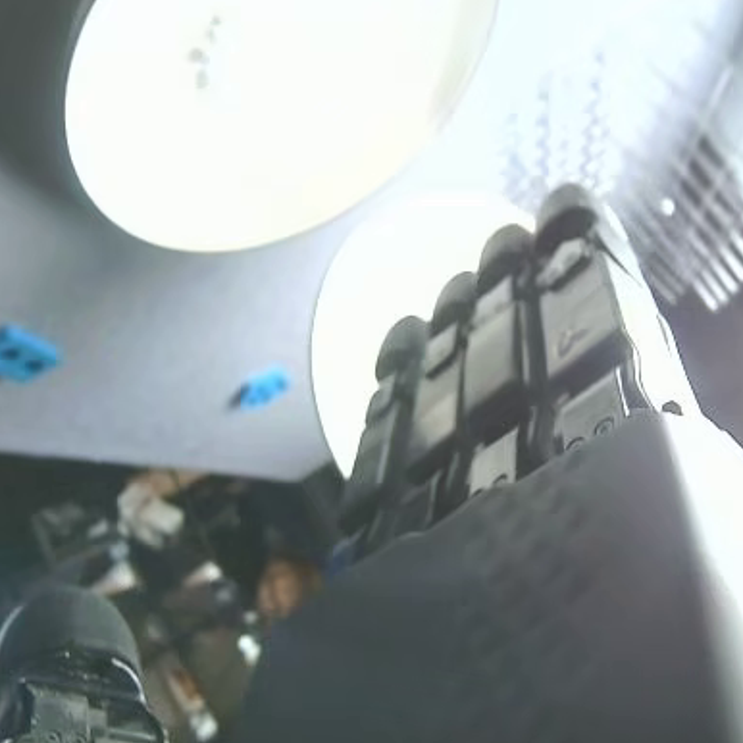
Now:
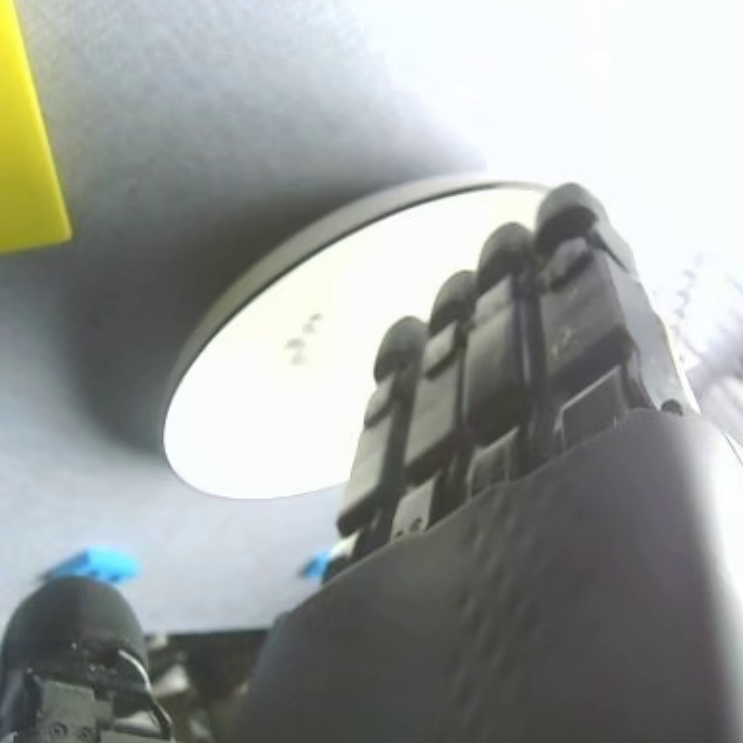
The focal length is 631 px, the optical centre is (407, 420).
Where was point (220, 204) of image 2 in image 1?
out of view
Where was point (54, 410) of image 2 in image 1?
out of view
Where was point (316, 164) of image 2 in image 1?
out of view
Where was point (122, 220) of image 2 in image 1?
out of view
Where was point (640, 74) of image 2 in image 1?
out of view
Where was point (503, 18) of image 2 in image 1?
out of view
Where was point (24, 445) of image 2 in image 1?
out of view
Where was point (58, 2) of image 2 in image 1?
out of view
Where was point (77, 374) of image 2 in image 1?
out of view
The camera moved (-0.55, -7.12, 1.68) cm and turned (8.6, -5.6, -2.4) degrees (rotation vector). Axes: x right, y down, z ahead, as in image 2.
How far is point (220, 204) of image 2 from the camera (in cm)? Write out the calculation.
Match in image 1: out of view, so can't triangulate
Depth by eye: about 17.8 cm
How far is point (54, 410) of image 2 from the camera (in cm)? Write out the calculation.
Match in image 1: out of view, so can't triangulate
Depth by eye: about 21.9 cm
